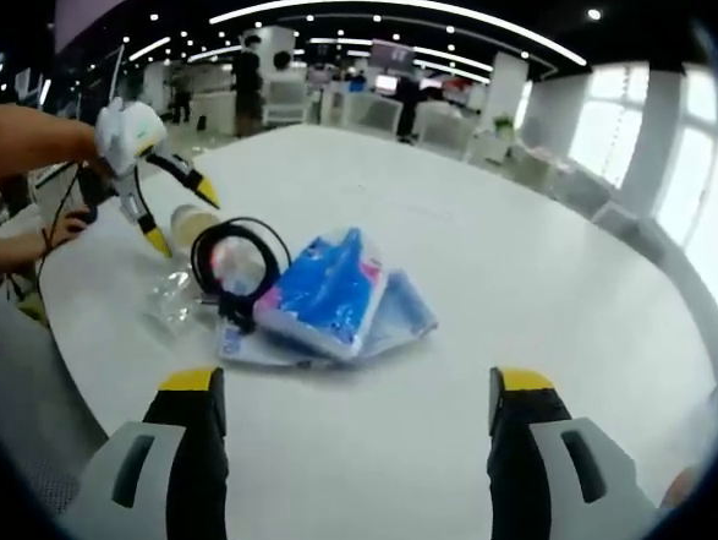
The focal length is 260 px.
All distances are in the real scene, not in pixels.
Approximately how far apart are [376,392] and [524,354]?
0.624 ft

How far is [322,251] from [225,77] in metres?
5.472

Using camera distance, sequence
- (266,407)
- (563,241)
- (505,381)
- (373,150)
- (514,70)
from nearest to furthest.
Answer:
(505,381) < (266,407) < (563,241) < (373,150) < (514,70)

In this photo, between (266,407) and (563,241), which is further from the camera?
(563,241)

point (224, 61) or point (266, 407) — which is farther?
point (224, 61)

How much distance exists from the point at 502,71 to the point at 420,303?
592.7 centimetres

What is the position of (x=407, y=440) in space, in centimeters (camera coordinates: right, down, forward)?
(4.1, 14.1, 17.9)

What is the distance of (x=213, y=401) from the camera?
0.075 metres

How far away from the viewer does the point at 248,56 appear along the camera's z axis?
2.320 m

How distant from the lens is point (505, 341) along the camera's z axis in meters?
0.271

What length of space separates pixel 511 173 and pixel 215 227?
3620 mm

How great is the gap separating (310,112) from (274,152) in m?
2.941

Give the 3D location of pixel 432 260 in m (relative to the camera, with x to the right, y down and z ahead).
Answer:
(0.109, -0.014, 0.374)

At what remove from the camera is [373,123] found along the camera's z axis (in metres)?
2.060

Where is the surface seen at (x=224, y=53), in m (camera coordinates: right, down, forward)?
(-2.601, -4.162, 3.171)

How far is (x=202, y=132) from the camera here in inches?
142.41

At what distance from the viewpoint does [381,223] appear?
0.433 m

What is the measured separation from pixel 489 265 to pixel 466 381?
0.746 feet

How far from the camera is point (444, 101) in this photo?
1921 mm

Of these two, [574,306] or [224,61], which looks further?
[224,61]

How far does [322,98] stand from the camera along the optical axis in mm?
3069

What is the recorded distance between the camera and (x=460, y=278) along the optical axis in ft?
1.154

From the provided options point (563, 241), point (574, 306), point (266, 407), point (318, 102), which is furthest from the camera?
point (318, 102)
